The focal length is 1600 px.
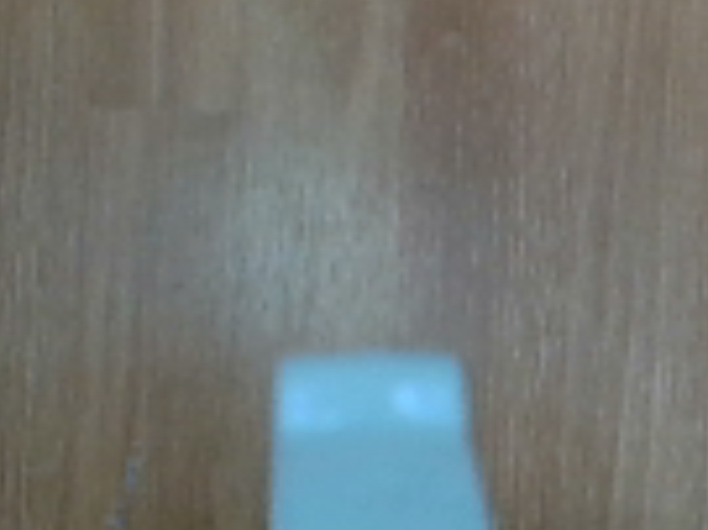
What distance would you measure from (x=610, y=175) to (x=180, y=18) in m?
0.073

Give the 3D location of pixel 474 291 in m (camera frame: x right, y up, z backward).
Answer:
(0.019, -0.004, -0.254)

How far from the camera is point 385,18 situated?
0.836 feet

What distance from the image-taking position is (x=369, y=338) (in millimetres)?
251

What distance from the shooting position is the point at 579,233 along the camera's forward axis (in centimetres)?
25.7

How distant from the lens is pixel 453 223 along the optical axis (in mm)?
254

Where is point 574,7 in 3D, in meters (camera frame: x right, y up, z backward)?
(0.035, 0.041, -0.260)

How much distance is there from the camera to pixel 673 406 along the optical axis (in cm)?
25.7

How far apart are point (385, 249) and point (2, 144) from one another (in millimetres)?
62

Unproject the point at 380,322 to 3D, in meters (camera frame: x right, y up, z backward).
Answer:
(0.004, -0.009, -0.251)

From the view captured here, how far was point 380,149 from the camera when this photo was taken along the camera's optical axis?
25.3 centimetres

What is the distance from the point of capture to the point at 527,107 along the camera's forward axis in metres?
0.257

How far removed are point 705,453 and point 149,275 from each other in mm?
92

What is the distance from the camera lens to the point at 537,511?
0.253m

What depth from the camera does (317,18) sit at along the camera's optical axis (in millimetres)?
253

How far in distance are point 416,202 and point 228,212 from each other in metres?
0.030
